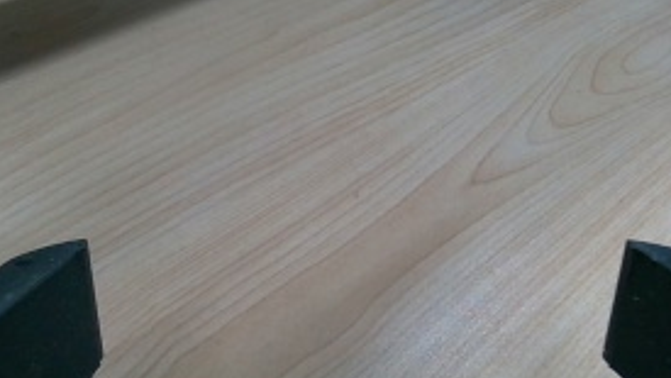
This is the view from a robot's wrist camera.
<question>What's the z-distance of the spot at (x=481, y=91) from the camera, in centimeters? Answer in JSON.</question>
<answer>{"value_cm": 29.3}</answer>
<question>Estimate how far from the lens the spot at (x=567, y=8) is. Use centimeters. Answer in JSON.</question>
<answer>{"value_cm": 35.8}</answer>
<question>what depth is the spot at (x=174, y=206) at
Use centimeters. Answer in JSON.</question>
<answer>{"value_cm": 22.8}</answer>
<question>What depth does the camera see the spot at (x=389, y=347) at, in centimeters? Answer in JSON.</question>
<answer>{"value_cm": 18.7}</answer>
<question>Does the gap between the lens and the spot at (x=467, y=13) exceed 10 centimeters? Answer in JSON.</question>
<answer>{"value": true}</answer>
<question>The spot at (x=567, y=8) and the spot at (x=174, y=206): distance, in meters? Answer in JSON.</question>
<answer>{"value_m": 0.281}</answer>
